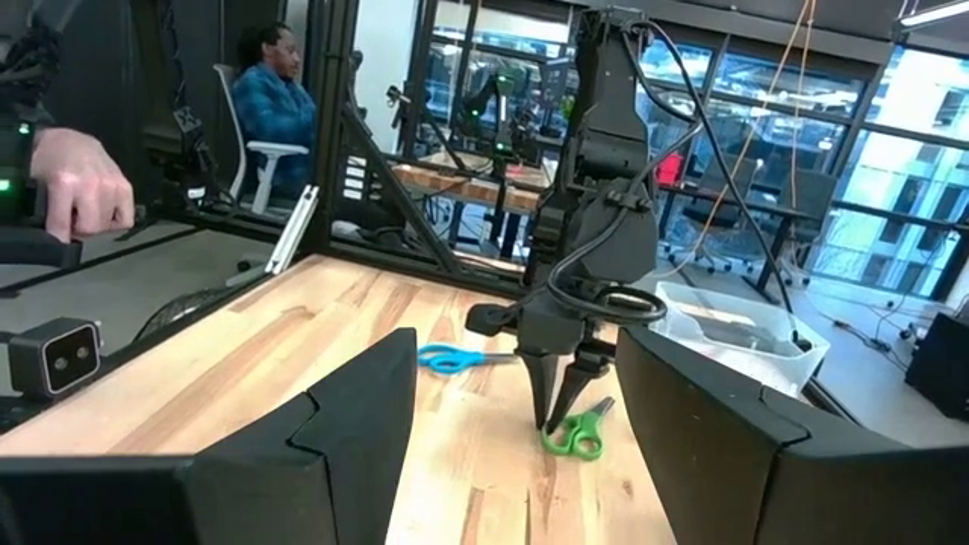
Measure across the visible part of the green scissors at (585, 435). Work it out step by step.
True size ≈ 4.3 cm
Edge pixels: (575, 415), (597, 458)
Apparent size = √((597 - 575)² + (458 - 415)²) = 48 px
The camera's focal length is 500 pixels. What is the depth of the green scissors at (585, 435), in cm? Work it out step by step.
Distance = focal length × true size / apparent size = 500 × 4.3 / 48 = 44.8 cm
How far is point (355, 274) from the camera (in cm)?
73.2
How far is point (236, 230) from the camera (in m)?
0.800
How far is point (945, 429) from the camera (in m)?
2.537
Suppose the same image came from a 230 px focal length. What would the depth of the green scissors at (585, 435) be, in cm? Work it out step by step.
Distance = focal length × true size / apparent size = 230 × 4.3 / 48 = 20.6 cm
